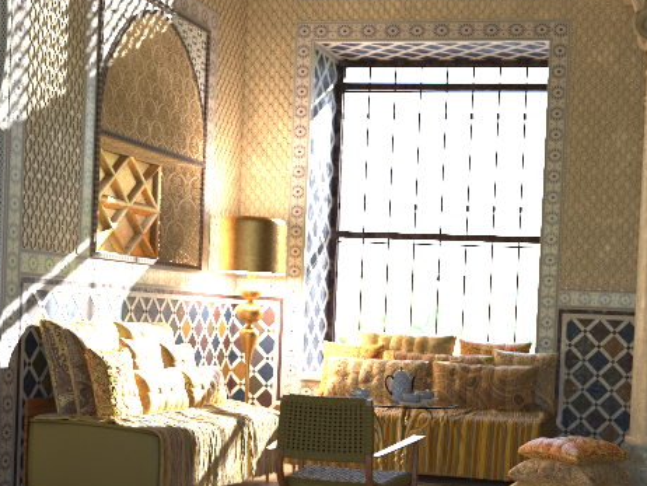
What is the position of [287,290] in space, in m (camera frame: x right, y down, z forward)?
(-0.42, 0.57, 14.92)

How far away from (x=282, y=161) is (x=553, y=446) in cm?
527

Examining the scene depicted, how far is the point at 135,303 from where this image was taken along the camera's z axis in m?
12.7

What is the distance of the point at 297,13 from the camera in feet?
49.6

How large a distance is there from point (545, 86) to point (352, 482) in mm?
8239

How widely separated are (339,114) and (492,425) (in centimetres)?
497

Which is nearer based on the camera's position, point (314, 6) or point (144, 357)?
point (144, 357)

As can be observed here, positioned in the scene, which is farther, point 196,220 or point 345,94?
point 345,94

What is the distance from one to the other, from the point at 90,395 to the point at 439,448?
3.89 metres

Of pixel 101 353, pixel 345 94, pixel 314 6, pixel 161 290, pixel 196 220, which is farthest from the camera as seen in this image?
pixel 345 94

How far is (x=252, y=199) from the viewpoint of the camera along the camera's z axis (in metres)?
15.1

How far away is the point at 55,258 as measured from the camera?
11211mm

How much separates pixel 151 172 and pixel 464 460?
4501 mm

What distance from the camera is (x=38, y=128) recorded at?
1097 cm

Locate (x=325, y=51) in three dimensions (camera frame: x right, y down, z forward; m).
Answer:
(0.04, -2.32, 15.46)

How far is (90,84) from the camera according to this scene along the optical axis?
38.7 feet

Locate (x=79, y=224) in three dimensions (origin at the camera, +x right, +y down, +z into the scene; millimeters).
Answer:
(-2200, -148, 11604)

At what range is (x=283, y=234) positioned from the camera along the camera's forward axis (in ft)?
46.4

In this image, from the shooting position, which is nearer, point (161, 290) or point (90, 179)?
point (90, 179)

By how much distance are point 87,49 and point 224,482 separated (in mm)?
4126

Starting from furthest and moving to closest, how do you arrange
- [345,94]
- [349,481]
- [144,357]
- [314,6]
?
[345,94], [314,6], [144,357], [349,481]

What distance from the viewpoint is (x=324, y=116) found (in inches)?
609

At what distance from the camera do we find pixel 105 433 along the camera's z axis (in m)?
10.4
